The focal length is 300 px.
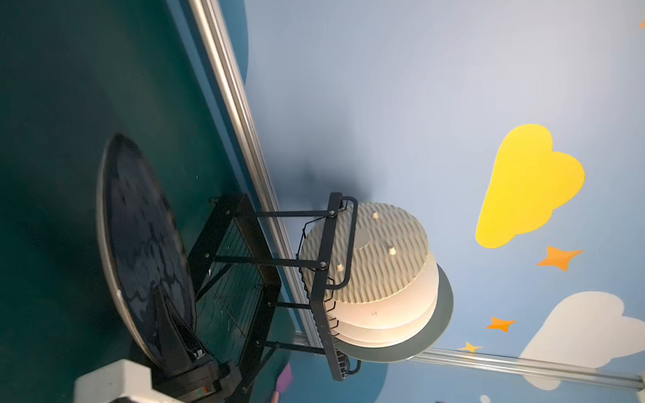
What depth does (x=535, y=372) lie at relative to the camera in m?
0.890

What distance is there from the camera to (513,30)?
18.01 inches

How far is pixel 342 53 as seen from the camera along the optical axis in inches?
19.44

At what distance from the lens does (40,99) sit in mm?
271

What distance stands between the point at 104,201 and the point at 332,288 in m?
0.270

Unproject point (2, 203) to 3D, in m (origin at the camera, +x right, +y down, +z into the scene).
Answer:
(-0.286, -0.001, 0.227)

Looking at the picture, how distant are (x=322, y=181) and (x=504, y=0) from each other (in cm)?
34.9

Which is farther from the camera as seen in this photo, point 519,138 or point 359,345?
point 519,138

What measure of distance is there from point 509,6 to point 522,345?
0.789 m

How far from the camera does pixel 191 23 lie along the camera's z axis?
1.523 ft

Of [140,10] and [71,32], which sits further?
[140,10]

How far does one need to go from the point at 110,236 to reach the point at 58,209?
171mm

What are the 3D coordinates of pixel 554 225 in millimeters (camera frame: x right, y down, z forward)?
(414, 47, 618)

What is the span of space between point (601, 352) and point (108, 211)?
3.621 feet

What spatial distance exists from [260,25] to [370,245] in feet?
1.152

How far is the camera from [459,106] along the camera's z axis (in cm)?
51.9

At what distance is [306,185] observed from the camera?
650 millimetres

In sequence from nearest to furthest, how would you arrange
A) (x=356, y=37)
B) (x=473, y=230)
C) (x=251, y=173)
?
1. (x=356, y=37)
2. (x=251, y=173)
3. (x=473, y=230)

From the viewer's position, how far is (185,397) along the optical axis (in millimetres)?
186

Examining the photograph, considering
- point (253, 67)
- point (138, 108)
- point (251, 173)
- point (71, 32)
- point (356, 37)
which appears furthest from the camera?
point (251, 173)

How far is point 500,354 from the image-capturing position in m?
0.911

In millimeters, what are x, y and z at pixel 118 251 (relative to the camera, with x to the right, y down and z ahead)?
(-138, 31, 181)

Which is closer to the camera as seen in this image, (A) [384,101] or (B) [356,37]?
(B) [356,37]
